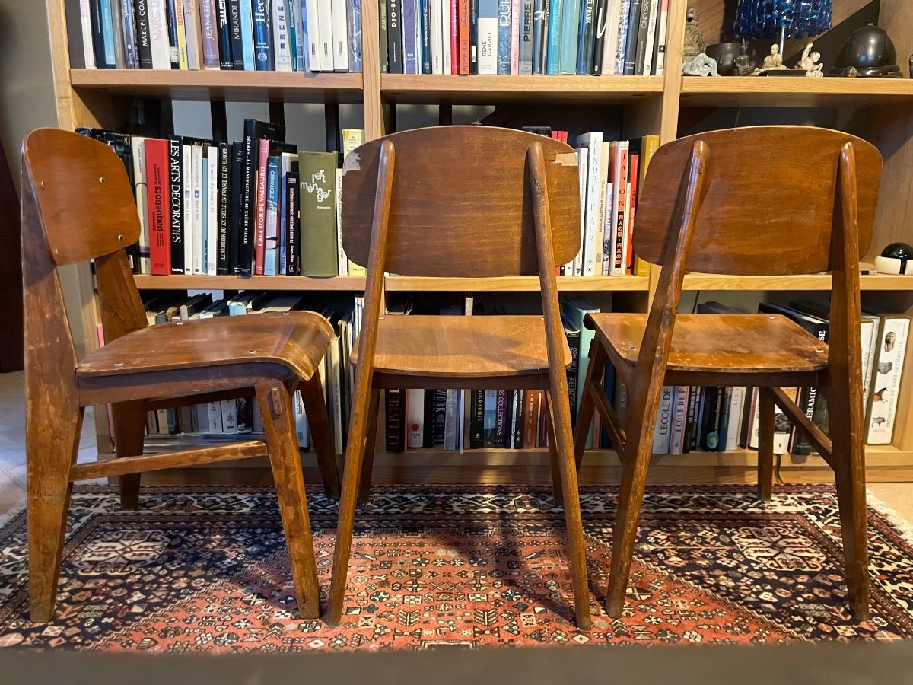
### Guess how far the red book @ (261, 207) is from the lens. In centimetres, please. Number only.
197.1

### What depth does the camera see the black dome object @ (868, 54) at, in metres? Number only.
1.966

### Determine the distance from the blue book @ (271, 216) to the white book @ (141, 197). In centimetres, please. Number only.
28.2

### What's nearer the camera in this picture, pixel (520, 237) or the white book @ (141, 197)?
pixel (520, 237)

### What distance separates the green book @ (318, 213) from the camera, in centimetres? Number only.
196.5

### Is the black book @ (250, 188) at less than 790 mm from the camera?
No

